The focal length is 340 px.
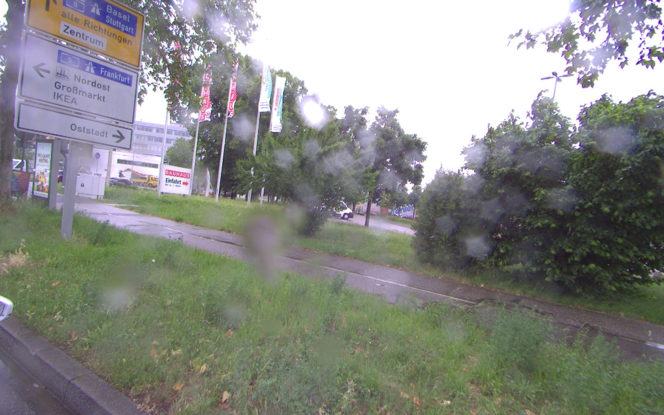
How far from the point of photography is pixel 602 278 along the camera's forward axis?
24.1 ft

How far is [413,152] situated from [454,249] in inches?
425

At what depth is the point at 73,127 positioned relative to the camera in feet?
22.1

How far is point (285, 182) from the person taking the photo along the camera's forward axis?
39.2 feet

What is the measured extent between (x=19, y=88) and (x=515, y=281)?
1126cm

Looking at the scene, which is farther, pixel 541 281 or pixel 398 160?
pixel 398 160

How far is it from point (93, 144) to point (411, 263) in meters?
8.46

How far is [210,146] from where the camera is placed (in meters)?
49.6

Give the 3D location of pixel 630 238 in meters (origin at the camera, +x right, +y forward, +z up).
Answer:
(6.19, 7.13, -0.44)

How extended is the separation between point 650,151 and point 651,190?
0.82m

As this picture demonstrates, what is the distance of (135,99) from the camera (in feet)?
24.7

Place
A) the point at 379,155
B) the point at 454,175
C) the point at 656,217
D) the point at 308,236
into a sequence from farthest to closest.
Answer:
the point at 379,155 → the point at 308,236 → the point at 454,175 → the point at 656,217

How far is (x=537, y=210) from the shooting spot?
806cm

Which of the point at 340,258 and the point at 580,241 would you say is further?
the point at 340,258

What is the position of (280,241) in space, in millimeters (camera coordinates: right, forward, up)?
(-1796, 11615, -794)

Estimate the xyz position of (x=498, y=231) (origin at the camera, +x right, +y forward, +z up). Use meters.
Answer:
(4.72, 9.78, -0.39)

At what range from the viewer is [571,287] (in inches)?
306

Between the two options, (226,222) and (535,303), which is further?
(226,222)

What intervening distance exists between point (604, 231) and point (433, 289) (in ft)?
12.5

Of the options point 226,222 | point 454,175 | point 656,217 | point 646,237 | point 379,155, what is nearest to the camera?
point 656,217

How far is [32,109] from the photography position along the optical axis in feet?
20.4

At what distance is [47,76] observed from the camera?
6.33 meters

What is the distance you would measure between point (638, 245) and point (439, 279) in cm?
429
